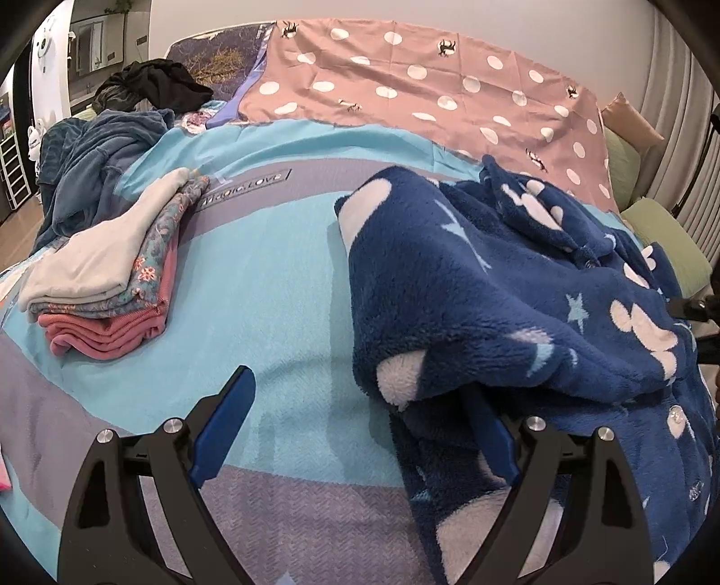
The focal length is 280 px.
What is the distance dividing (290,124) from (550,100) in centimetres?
101.2

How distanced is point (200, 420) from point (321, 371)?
0.238 ft

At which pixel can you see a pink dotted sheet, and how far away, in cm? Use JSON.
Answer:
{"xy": [405, 81], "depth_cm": 70.5}

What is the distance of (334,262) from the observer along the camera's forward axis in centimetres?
19.6

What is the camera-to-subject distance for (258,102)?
67.8 cm

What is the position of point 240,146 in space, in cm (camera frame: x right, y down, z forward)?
(-23.3, -29.3, 46.3)

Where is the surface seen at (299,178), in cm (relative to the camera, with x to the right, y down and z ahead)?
(-7.3, -14.3, 32.3)

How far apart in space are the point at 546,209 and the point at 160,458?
1.341 ft

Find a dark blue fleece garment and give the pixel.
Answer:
(495, 279)

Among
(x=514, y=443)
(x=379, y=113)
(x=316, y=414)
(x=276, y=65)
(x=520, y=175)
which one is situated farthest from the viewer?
(x=276, y=65)

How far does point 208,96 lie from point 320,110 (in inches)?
17.52

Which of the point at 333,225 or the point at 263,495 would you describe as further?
the point at 333,225

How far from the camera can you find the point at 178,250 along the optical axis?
0.977ft

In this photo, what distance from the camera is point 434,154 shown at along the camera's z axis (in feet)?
1.81

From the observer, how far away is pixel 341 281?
0.596 feet

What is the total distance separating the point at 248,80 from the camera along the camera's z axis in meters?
0.71

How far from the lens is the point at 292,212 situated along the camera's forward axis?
263 millimetres

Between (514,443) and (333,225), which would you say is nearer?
(514,443)

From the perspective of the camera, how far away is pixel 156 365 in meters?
0.18
